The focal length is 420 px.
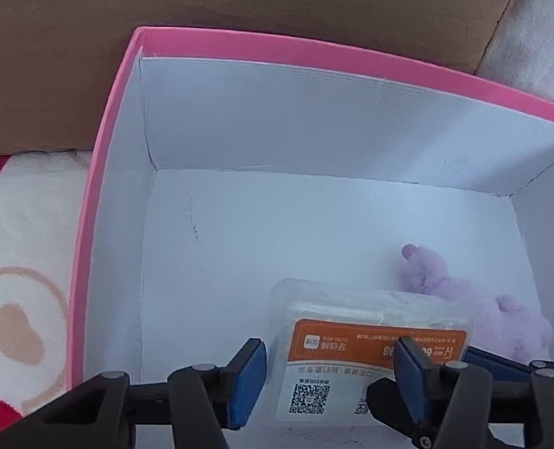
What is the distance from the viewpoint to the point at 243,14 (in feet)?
0.568

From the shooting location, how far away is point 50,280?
20.6 cm

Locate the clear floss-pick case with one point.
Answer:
(369, 354)

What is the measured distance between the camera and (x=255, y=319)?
22.1cm

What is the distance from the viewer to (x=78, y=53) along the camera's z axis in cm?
17.8

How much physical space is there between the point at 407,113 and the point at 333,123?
0.042m

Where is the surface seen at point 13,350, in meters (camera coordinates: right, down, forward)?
(-0.145, 0.064, 0.184)

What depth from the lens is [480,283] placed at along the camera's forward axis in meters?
0.260

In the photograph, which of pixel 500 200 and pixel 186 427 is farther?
pixel 500 200

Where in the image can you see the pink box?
(235,42)

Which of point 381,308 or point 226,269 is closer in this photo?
point 381,308

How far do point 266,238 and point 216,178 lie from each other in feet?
0.165

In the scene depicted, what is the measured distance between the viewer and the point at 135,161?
0.622ft

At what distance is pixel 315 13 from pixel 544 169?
8.16 inches

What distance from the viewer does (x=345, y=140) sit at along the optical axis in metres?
0.240

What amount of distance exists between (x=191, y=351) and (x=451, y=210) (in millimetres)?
202

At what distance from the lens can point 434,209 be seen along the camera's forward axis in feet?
0.915

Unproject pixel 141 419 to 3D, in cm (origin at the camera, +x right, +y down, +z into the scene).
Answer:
(-3.4, 4.6, 8.8)

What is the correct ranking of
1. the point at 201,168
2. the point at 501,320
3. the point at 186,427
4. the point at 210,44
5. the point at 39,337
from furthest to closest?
the point at 201,168
the point at 501,320
the point at 39,337
the point at 210,44
the point at 186,427
